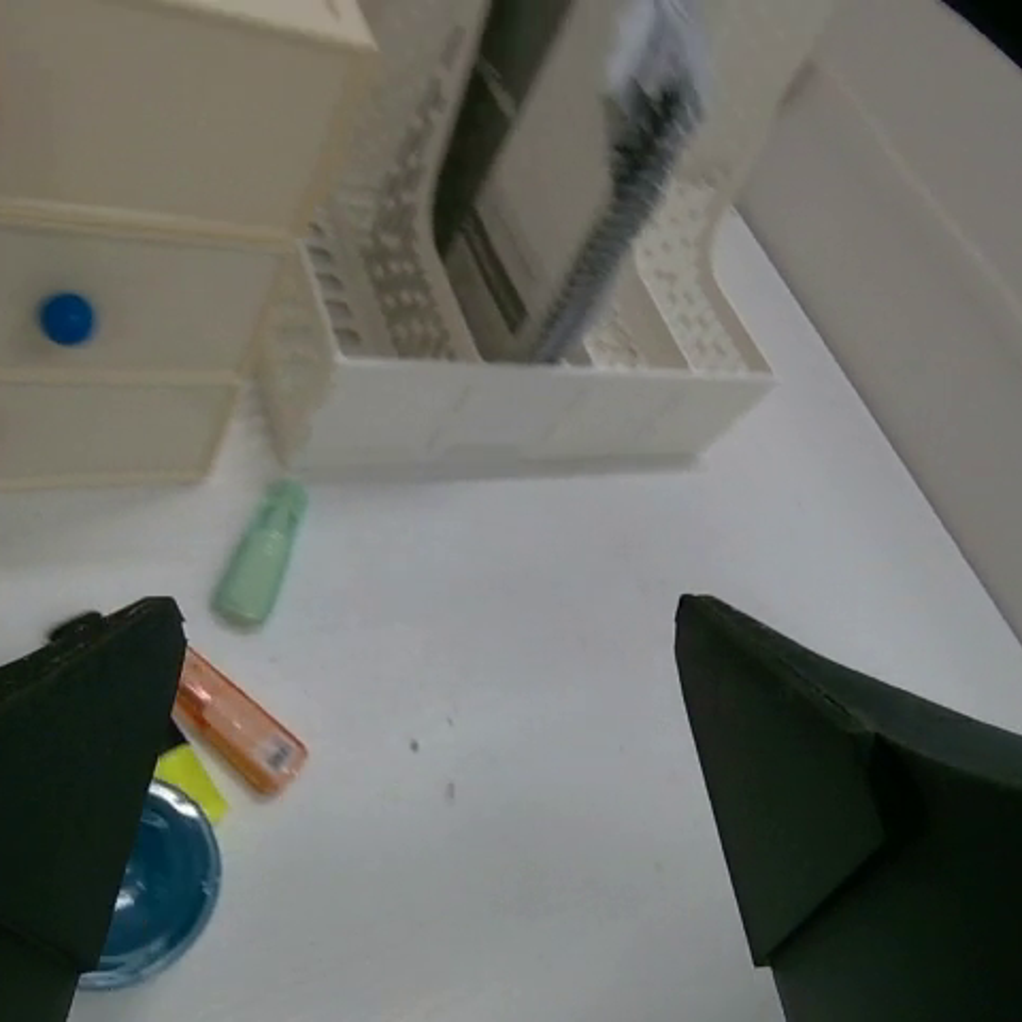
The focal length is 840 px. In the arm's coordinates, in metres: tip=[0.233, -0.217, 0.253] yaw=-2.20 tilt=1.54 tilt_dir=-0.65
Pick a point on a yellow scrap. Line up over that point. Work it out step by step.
Yellow scrap: pixel (196, 771)
Going straight down, the gripper lands at: (212, 855)
Gap right in the image ≈ -0.003 m
Gap up in the image ≈ 0.046 m
Image right, in the arm's axes = (cos(yaw), sin(yaw)) = (cos(-2.20), sin(-2.20)) = (-0.589, -0.808)
Image up, in the arm's axes = (-sin(yaw), cos(yaw)) = (0.808, -0.589)
Move = gap right · image right + gap up · image up = -0.003 · (-0.589, -0.808) + 0.046 · (0.808, -0.589) = (0.039, -0.025) m
New position = tip + move = (0.233, -0.217) + (0.039, -0.025) = (0.272, -0.242) m
Distance to move = √(0.039² + (-0.025)²) = 0.046 m
Lined up to begin with (within 0.02 m)? 0.046 ≥ 0.02, so no
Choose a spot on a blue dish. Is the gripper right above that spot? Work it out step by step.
Blue dish: pixel (150, 884)
Going straight down, the gripper lands at: (212, 855)
Gap right in the image ≈ -0.018 m
Gap up in the image ≈ -0.012 m
Image right, in the arm's axes = (cos(yaw), sin(yaw)) = (cos(-2.20), sin(-2.20)) = (-0.589, -0.808)
Image up, in the arm's axes = (-sin(yaw), cos(yaw)) = (0.808, -0.589)
Move = gap right · image right + gap up · image up = -0.018 · (-0.589, -0.808) + (-0.012) · (0.808, -0.589) = (0.001, 0.022) m
New position = tip + move = (0.233, -0.217) + (0.001, 0.022) = (0.234, -0.195) m
Distance to move = √(0.001² + 0.022²) = 0.022 m
Lined up (within 0.02 m)? 0.022 ≥ 0.02, so no
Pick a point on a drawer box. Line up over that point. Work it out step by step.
Drawer box: pixel (22, 318)
Going straight down, the gripper lands at: (212, 855)
Gap right in the image ≈ -0.107 m
Gap up in the image ≈ 0.160 m
Image right, in the arm's axes = (cos(yaw), sin(yaw)) = (cos(-2.20), sin(-2.20)) = (-0.589, -0.808)
Image up, in the arm's axes = (-sin(yaw), cos(yaw)) = (0.808, -0.589)
Move = gap right · image right + gap up · image up = -0.107 · (-0.589, -0.808) + 0.160 · (0.808, -0.589) = (0.192, -0.008) m
New position = tip + move = (0.233, -0.217) + (0.192, -0.008) = (0.425, -0.225) m
Distance to move = √(0.192² + (-0.008)²) = 0.192 m
Lined up to begin with (within 0.02 m)? 0.192 ≥ 0.02, so no
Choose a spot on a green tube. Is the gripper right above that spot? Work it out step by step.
Green tube: pixel (260, 552)
Going straight down, the gripper lands at: (212, 855)
Gap right in the image ≈ 0.009 m
Gap up in the image ≈ 0.157 m
Image right, in the arm's axes = (cos(yaw), sin(yaw)) = (cos(-2.20), sin(-2.20)) = (-0.589, -0.808)
Image up, in the arm's axes = (-sin(yaw), cos(yaw)) = (0.808, -0.589)
Move = gap right · image right + gap up · image up = 0.009 · (-0.589, -0.808) + 0.157 · (0.808, -0.589) = (0.122, -0.100) m
New position = tip + move = (0.233, -0.217) + (0.122, -0.100) = (0.355, -0.317) m
Distance to move = √(0.122² + (-0.100)²) = 0.158 m
Lined up (within 0.02 m)? 0.158 ≥ 0.02, so no
